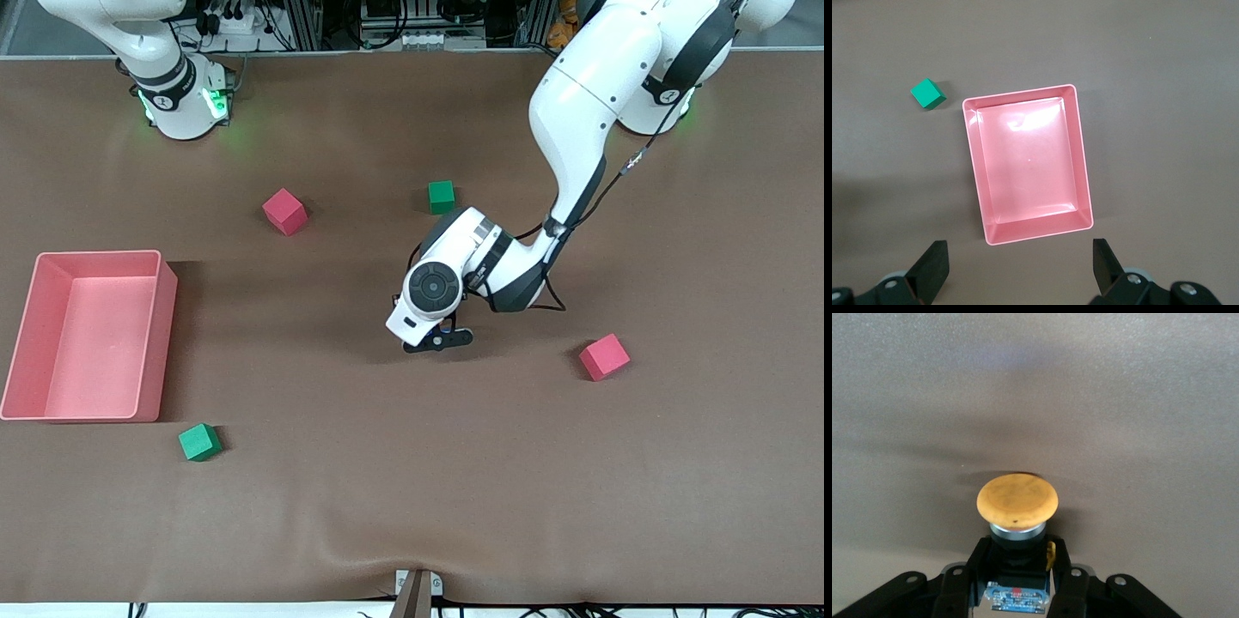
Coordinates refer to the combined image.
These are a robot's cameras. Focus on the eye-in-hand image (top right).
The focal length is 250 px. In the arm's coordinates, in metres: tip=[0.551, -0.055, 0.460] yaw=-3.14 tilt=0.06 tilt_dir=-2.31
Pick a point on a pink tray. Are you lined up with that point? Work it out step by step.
Pink tray: at (1080, 158)
Spot straight below the gripper: (1023, 163)
Error right in the image ≈ 0.130 m
Error up in the image ≈ 0.019 m
Image right, in the arm's axes = (cos(yaw), sin(yaw)) = (cos(-3.14), sin(-3.14)) = (-1.000, -0.002)
Image up, in the arm's axes = (-sin(yaw), cos(yaw)) = (0.002, -1.000)
Move = error right · image right + error up · image up = 0.130 · (-1.000, -0.002) + 0.019 · (0.002, -1.000) = (-0.130, -0.019) m
Goal = tip + move = (0.551, -0.055) + (-0.130, -0.019) = (0.421, -0.074) m
Length of the move = √((-0.130)² + (-0.019)²) = 0.131 m
Lined up (within 0.02 m)? 0.131 ≥ 0.02, so no
